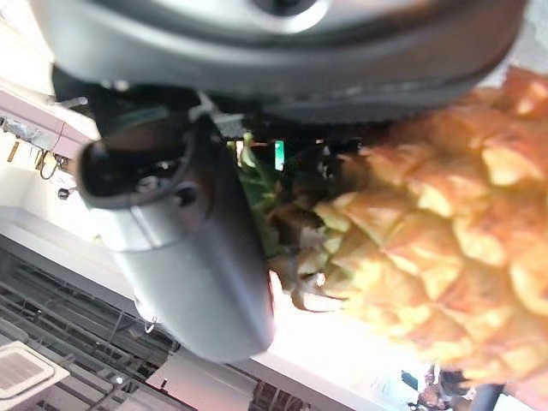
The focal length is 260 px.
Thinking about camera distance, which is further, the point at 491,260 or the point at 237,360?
the point at 237,360

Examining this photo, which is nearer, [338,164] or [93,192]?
[93,192]

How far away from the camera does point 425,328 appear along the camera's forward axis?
7.2cm

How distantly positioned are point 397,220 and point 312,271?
0.031 meters

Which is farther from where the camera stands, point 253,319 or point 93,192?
point 253,319

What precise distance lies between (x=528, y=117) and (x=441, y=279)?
45mm

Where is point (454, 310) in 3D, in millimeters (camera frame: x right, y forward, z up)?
(47, 66, -25)

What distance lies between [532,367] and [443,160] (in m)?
0.060

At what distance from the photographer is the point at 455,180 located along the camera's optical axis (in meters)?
0.064

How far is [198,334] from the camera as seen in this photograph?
0.245 ft

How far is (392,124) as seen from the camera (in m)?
0.073

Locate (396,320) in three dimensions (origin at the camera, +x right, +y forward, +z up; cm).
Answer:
(3.7, 7.6, -3.2)

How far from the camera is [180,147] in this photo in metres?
0.059

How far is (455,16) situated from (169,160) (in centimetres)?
5.8

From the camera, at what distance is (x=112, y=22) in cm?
4.1

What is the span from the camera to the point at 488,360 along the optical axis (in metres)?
0.071

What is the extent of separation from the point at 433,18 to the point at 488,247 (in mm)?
52

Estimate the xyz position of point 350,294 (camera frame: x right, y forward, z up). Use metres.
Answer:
(0.024, 0.080, -0.025)

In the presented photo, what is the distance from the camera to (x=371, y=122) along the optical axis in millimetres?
72

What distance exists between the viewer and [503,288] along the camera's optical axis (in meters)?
0.062
